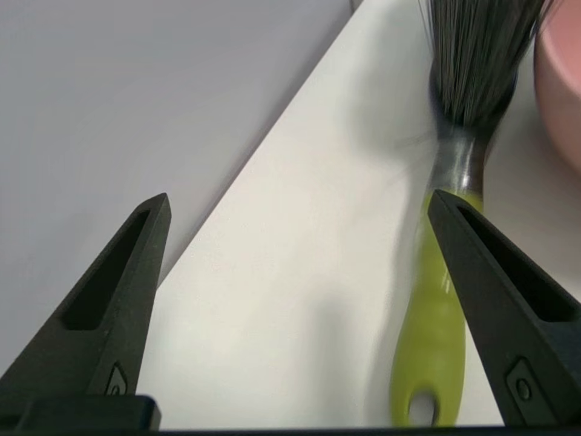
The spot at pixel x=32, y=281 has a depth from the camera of 22 centimeters.
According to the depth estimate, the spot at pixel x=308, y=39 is 30 centimeters from the camera.
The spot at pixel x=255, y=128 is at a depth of 29 centimeters.
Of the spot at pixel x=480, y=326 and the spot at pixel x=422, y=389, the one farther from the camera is the spot at pixel x=422, y=389.
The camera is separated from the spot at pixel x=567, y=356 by 7 centimeters.
